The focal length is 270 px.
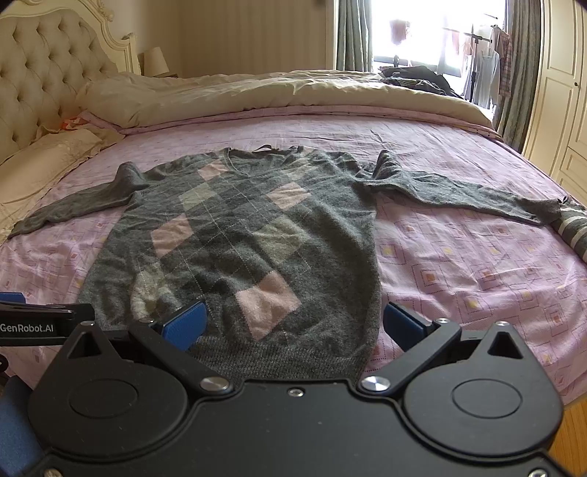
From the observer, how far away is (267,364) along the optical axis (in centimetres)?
22.0

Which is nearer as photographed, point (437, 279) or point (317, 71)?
point (437, 279)

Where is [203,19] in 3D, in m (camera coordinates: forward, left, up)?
(1.836, 0.881, 2.080)

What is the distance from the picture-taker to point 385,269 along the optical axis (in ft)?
0.967

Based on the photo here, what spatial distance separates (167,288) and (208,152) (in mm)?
392

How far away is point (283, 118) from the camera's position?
0.831m

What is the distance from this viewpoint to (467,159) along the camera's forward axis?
56.3 centimetres

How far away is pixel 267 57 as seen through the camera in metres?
1.999

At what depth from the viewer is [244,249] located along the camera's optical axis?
0.323 m

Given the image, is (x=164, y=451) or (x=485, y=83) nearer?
(x=164, y=451)

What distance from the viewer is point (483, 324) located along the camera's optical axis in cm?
22.5

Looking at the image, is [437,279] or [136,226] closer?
[437,279]

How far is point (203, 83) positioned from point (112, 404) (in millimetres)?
1492

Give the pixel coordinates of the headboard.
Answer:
(48, 81)

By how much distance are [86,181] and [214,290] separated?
1.818 ft

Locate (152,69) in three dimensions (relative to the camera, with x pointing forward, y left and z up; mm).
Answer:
(1563, 1090, 1288)

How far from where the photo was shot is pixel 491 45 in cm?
143.0

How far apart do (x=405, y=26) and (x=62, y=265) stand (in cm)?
263.9
